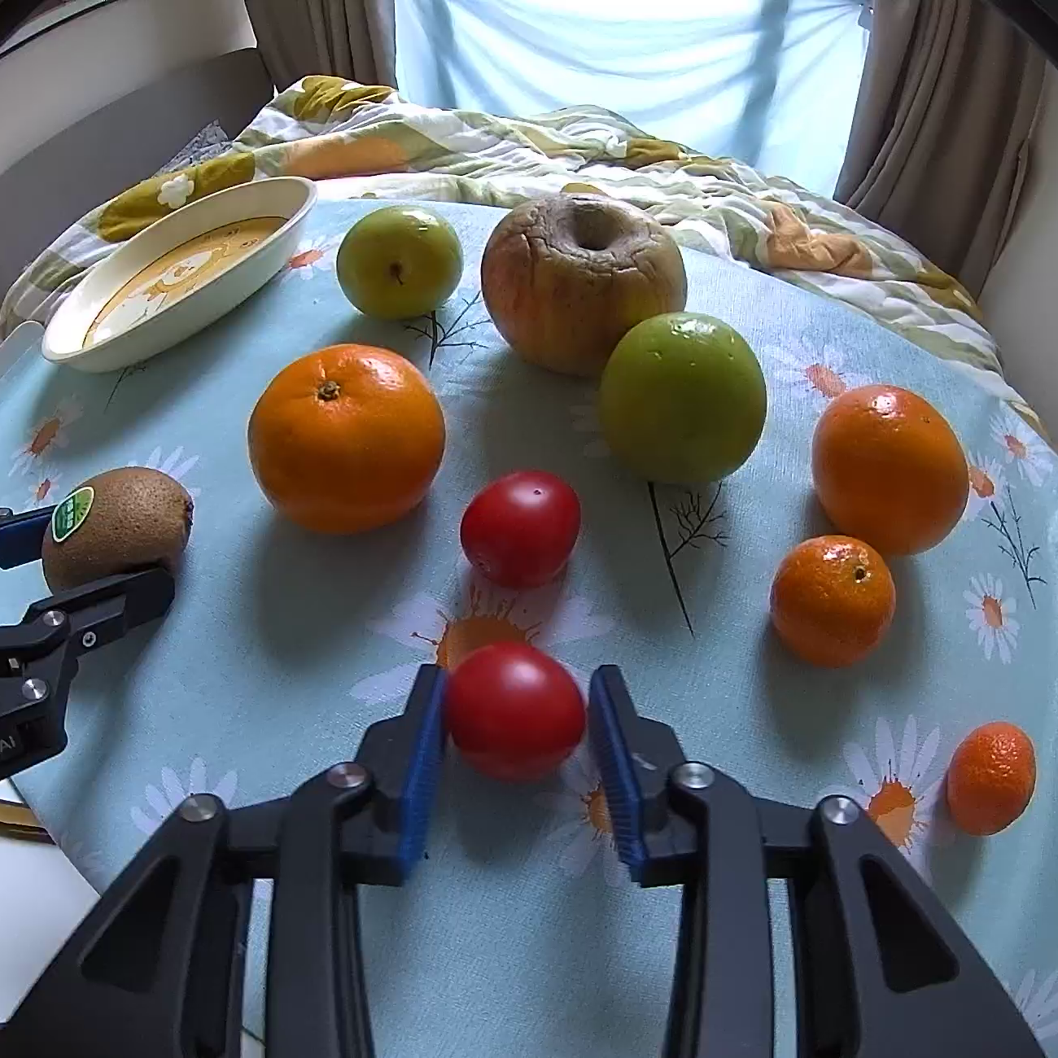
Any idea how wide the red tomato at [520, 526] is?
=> 2.9 cm
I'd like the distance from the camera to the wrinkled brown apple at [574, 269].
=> 13.3 cm
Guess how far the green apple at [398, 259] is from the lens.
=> 16.7 cm
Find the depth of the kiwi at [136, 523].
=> 12.2 cm
